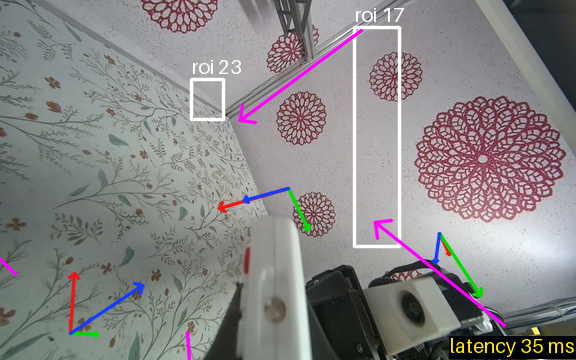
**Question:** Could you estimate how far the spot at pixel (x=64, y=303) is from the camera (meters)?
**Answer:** 0.204 m

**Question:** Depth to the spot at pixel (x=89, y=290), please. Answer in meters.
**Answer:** 0.226 m

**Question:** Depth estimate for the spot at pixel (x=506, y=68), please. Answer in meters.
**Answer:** 0.641 m

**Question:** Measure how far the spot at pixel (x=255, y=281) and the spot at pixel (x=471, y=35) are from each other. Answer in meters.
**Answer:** 1.017 m

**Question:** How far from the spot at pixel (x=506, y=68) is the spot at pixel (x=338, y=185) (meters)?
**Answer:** 0.618 m

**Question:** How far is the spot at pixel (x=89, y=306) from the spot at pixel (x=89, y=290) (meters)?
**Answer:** 0.016 m

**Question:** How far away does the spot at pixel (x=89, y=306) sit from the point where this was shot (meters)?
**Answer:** 0.220 m

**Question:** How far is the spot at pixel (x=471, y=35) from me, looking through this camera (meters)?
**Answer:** 0.665 m

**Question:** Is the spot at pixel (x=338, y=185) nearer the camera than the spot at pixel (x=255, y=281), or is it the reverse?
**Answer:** the spot at pixel (x=255, y=281)

